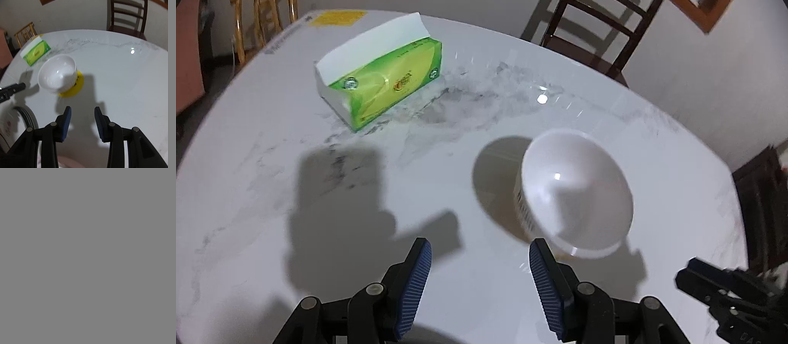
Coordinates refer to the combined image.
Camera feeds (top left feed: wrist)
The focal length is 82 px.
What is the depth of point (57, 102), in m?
0.231
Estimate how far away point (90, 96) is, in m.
0.220
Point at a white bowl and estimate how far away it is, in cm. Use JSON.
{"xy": [57, 77], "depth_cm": 25.7}
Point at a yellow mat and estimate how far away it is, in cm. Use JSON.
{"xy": [75, 86], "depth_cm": 24.0}
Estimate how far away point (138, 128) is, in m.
0.062
